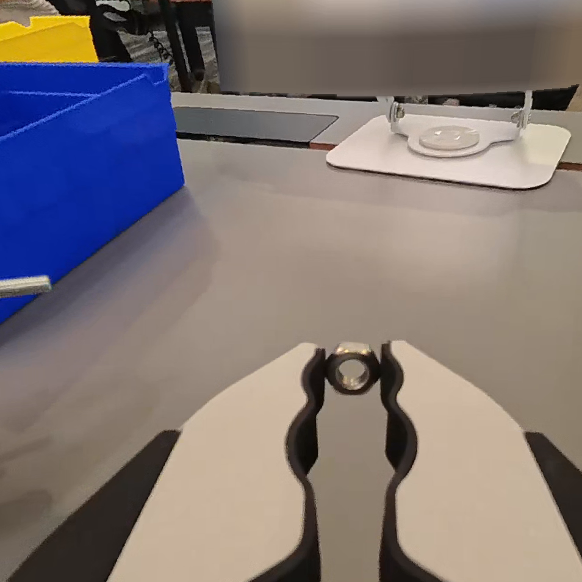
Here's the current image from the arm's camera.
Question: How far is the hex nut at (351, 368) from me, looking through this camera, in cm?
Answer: 12.9cm

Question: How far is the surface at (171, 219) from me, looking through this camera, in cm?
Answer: 47.7cm

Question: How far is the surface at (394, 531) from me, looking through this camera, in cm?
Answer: 6.7cm

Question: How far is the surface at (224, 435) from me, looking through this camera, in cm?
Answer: 9.2cm

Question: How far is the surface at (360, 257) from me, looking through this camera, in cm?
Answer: 38.3cm

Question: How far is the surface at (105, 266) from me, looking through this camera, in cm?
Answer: 42.1cm

